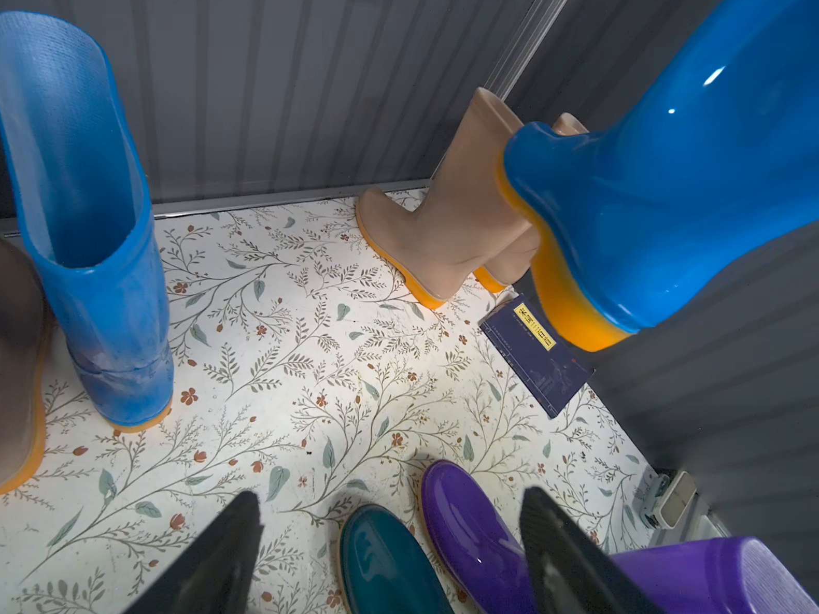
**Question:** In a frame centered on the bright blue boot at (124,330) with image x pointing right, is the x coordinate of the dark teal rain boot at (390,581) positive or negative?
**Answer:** Positive.

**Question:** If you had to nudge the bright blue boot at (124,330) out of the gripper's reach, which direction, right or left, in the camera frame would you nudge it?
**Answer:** Left.

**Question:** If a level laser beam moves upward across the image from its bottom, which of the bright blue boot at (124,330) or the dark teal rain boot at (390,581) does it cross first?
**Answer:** The dark teal rain boot.

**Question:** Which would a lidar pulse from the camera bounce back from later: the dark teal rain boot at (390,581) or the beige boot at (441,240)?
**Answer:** The beige boot.

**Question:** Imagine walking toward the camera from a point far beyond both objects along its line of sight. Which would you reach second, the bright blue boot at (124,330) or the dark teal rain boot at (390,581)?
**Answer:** The bright blue boot.

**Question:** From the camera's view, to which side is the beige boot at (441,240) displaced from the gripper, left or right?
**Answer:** Right.

